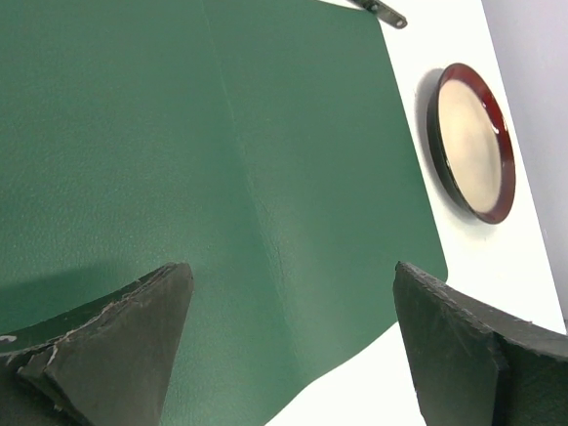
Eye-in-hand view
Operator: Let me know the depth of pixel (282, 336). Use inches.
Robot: 10.2 in
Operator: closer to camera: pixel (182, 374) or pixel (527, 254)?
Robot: pixel (182, 374)
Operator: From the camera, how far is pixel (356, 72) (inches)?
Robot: 14.5 in
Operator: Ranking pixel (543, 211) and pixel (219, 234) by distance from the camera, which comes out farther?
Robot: pixel (543, 211)
